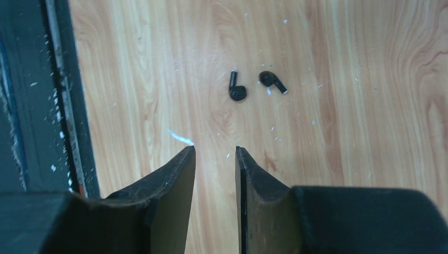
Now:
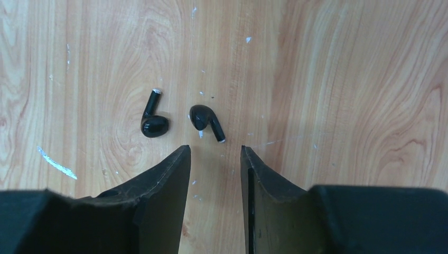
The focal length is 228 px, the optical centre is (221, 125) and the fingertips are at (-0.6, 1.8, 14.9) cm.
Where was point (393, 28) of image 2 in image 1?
out of view
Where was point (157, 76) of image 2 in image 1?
[232, 62]
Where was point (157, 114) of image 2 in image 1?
[237, 87]
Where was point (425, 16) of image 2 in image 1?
out of view
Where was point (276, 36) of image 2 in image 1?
[303, 12]
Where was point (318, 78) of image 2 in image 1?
[343, 30]
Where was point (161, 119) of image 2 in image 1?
[241, 88]
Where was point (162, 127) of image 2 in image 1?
[243, 92]
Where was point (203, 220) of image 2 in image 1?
[286, 155]
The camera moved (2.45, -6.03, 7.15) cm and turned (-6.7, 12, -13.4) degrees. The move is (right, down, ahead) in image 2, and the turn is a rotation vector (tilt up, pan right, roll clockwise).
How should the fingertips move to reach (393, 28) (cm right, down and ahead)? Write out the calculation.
Same point in image 1: out of view, so can't triangulate
Depth by eye ≈ 15.2 cm
Right of the camera ≈ 11.6 cm
Down from the camera ≈ -6.6 cm
From the fingertips = (right, down, depth) - fingertips = (11.6, -6.6, 15.2) - (-0.6, 1.8, 14.9) = (12.2, -8.4, 0.3) cm
Is that point where the fingertips would close? no
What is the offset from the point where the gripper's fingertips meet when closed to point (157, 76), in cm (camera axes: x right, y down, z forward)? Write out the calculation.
Same point in image 1: (232, 62)
Lens distortion: small
Corrected for the turn = (232, 62) rotated by (6.7, -12, 13.4) degrees = (202, 31)
Parallax in x = 202 - 157 = 45 px
Pixels from centre = 202 - 221 = -19 px
Depth = (focal length * move right - pixels from centre * move ahead) / parallax = (228 * 2.45 - (-19) * 7.15) / 45 = (558.6 - (-135.85)) / 45 = 694.45 / 45 = 15.4 cm
Right of the camera = (x - centre x) * depth / focal length = (157 - 221) * 15.4 / 228 = -4.3 cm
Down from the camera = (y - centre y) * depth / focal length = (76 - 125) * 15.4 / 228 = -3.3 cm
From the fingertips = (right, down, depth) - fingertips = (-4.3, -3.3, 15.4) - (-0.6, 1.8, 14.9) = (-3.7, -5.1, 0.5) cm
Is that point where the fingertips would close? no
